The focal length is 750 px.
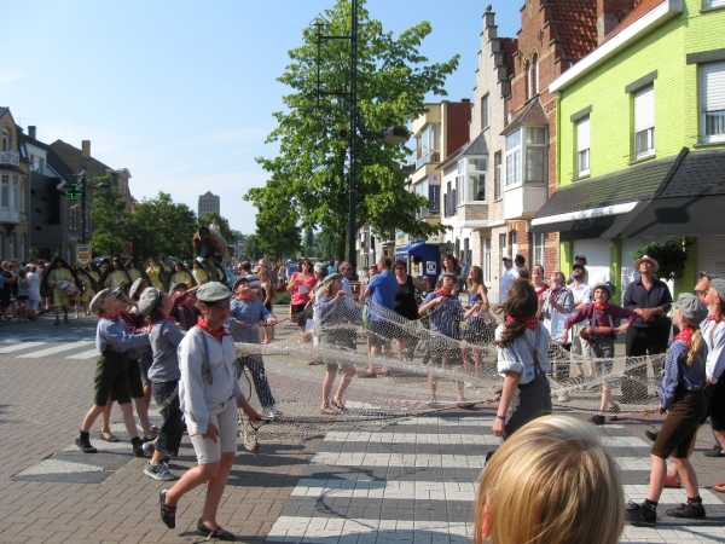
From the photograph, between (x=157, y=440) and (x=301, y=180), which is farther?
(x=301, y=180)

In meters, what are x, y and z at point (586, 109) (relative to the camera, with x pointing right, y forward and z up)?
(6.44, 21.48, 4.67)

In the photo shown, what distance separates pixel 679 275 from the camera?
613 inches

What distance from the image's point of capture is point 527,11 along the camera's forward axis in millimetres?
26391

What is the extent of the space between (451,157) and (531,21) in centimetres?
1377

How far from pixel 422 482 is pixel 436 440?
162 cm

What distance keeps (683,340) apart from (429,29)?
23.3 m

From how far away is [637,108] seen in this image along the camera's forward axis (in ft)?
60.8

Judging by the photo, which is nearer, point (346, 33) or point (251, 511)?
point (251, 511)

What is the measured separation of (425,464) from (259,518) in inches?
80.4

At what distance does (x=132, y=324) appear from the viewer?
816 cm

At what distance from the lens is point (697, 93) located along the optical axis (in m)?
15.8

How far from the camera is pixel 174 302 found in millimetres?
8117

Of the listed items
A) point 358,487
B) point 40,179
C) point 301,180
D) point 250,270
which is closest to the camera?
point 358,487

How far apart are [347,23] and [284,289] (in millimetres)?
11745

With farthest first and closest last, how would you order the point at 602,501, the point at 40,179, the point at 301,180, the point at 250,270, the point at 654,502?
the point at 40,179
the point at 301,180
the point at 250,270
the point at 654,502
the point at 602,501

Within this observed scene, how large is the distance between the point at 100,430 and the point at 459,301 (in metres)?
4.88

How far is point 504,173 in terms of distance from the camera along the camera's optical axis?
28.1 m

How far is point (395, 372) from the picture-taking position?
8750 mm

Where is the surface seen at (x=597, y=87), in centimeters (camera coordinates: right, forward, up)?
(652, 2073, 511)

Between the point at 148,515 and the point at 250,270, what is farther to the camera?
the point at 250,270

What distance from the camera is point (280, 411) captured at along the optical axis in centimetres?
786

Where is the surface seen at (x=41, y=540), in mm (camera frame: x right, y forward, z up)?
(-2281, 5316, -1911)
